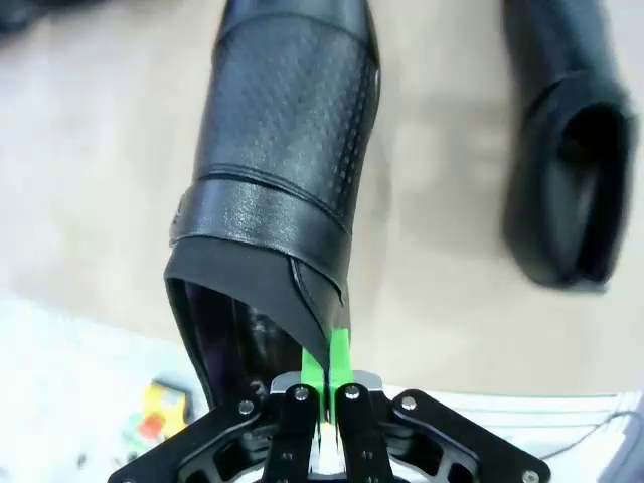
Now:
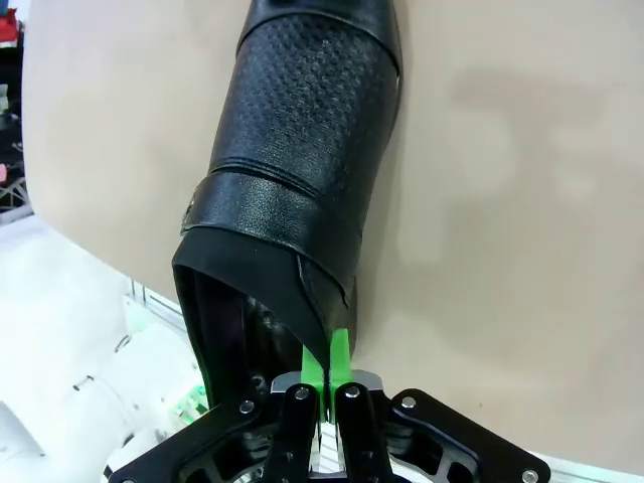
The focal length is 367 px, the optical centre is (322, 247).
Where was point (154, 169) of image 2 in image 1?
[62, 230]
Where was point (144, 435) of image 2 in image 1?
[98, 461]
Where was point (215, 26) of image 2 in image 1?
[83, 128]
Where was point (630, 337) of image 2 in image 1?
[386, 272]
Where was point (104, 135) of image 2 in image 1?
[26, 212]
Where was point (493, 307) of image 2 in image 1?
hidden
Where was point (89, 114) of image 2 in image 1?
[14, 198]
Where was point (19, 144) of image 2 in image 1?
out of view
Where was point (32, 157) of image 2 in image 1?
out of view
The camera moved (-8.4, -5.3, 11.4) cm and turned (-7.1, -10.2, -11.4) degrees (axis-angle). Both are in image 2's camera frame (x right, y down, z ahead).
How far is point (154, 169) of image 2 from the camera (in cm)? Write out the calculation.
Same point in image 1: (62, 230)
Lens distortion: too large to triangulate
Depth ≈ 26.5 cm
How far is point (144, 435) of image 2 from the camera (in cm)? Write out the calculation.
Same point in image 1: (98, 461)
Lens distortion: too large to triangulate
Depth ≈ 45.7 cm
